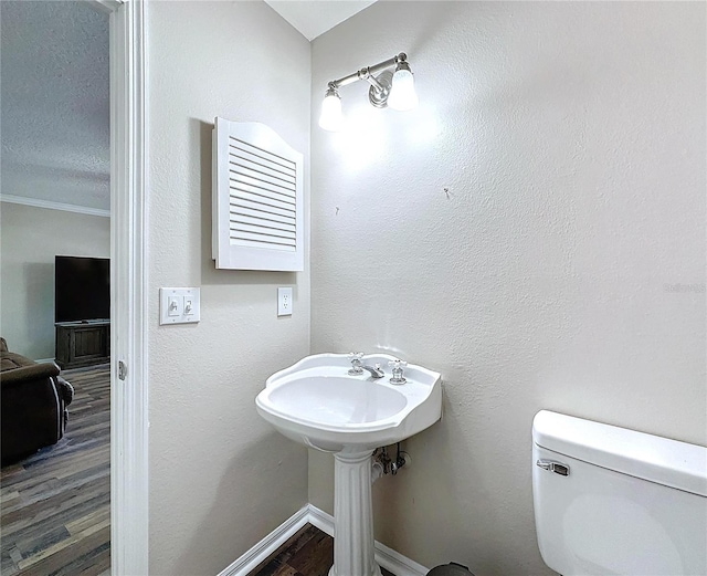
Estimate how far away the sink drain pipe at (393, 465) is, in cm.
124.8
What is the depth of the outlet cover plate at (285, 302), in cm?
144.3
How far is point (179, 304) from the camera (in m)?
1.081
